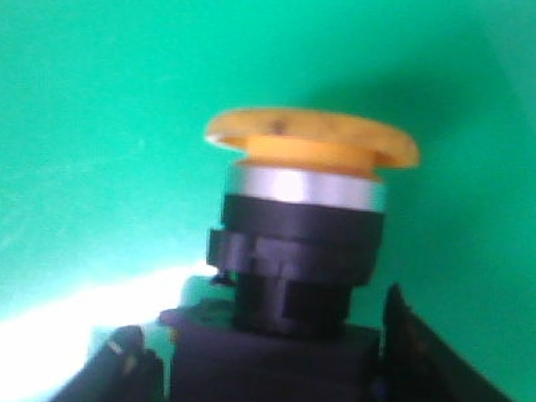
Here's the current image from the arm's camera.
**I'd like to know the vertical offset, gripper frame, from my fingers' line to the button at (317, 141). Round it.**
Up: 4 centimetres.

